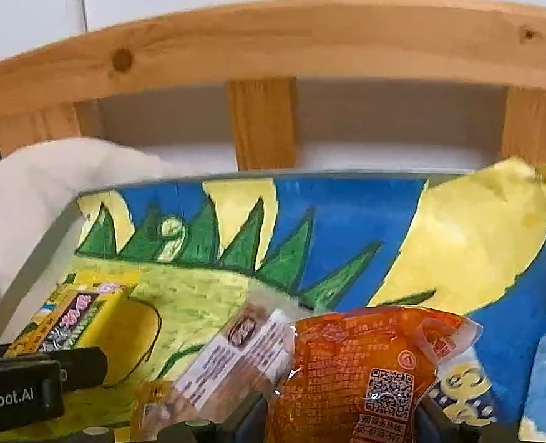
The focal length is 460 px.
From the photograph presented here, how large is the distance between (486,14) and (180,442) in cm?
27.5

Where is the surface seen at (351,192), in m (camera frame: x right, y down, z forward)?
(0.049, -0.019, 0.293)

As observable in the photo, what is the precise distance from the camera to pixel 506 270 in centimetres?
23.2

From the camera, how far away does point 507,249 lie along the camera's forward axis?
0.237 metres

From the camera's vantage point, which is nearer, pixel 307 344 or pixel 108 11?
pixel 307 344

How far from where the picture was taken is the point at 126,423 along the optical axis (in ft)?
0.741

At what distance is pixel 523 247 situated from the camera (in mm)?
231

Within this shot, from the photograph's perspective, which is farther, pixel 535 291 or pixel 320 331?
pixel 535 291

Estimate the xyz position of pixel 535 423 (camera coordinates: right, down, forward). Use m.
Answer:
(0.110, 0.083, 0.161)

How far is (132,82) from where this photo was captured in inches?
13.19

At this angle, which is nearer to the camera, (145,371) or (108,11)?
(145,371)

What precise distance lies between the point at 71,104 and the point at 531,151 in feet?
1.159

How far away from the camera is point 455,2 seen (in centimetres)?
24.9

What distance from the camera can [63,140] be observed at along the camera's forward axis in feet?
1.208

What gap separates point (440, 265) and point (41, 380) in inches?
8.33

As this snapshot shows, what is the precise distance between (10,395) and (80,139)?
0.283 metres

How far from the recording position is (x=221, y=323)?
0.868 ft
